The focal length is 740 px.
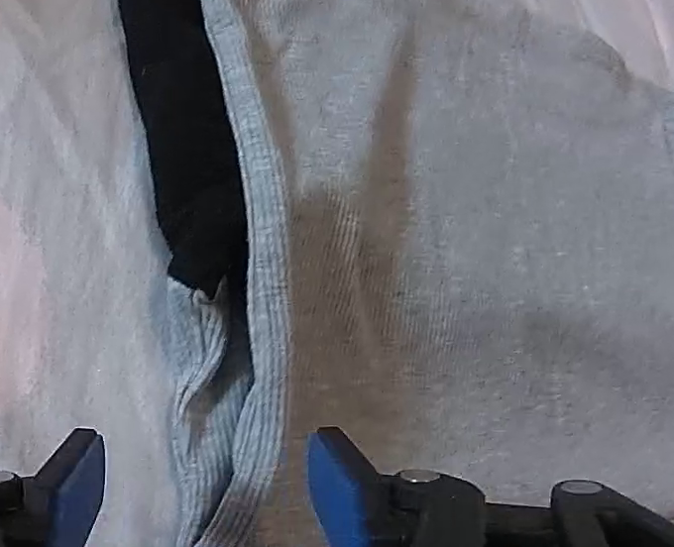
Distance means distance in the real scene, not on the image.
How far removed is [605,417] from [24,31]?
27.9cm

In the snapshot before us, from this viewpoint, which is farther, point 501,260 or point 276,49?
point 501,260

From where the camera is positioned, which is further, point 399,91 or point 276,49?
point 399,91

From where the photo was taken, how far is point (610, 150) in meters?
0.388

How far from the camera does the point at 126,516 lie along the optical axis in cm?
18.4

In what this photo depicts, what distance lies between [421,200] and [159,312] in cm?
11.5

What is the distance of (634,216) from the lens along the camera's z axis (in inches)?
14.94

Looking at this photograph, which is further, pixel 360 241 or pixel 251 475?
pixel 360 241

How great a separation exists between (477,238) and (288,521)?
0.143 m

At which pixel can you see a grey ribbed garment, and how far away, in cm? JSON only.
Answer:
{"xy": [457, 224], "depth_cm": 28.8}

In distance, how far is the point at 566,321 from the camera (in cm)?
31.2

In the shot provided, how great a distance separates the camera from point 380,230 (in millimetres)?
256

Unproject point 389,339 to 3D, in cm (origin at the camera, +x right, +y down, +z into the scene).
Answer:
(1.8, 2.2, 24.7)

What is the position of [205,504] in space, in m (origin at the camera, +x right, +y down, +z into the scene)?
(-0.035, 0.064, 0.193)

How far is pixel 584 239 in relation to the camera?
0.341 metres

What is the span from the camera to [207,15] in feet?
0.789

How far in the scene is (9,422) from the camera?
6.86 inches

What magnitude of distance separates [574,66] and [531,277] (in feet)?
0.515
